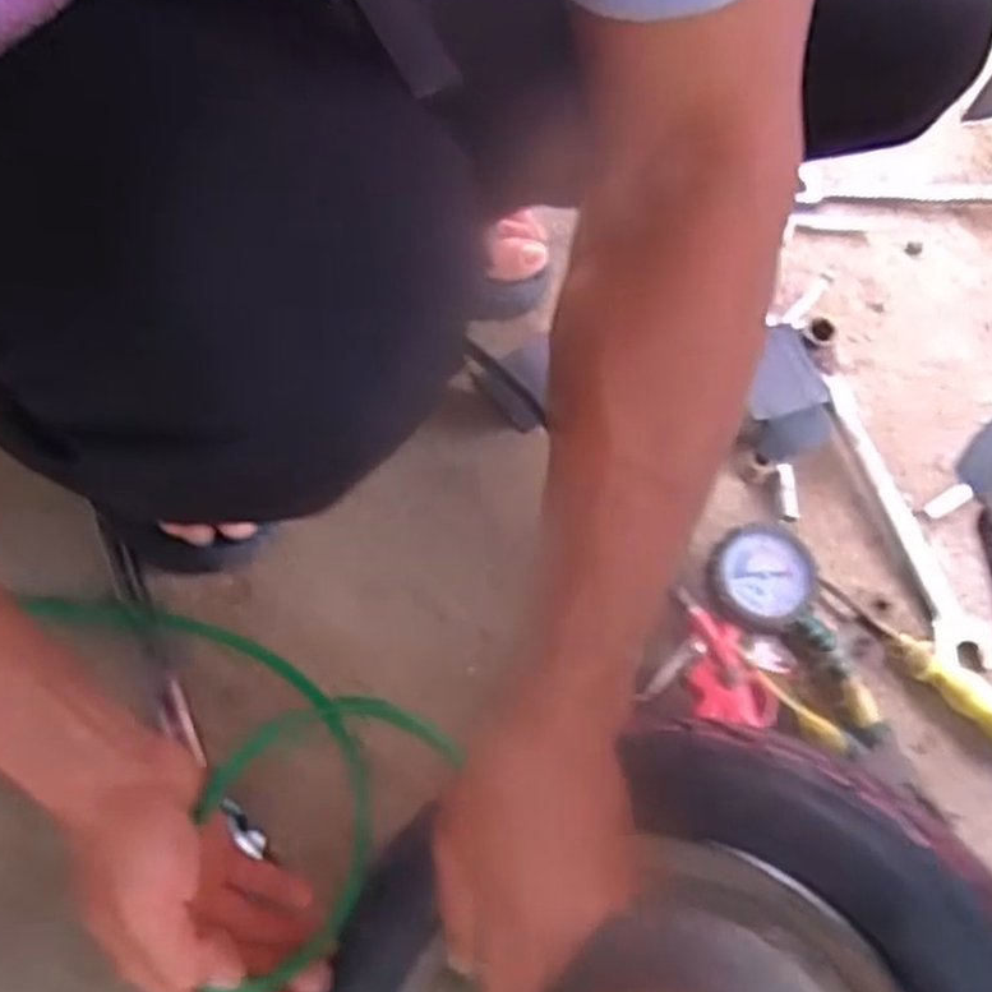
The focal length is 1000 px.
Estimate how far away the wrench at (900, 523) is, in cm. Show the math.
Opposite edges: (823, 378), (991, 672)
Physical size across the view ≈ 24.5 cm
Size in the image = √((991 - 823)² + (672 - 378)²) = 339 px
Depth = focal length · physical size / size in the image = 1000 · 24.5 / 339 = 72.3 cm
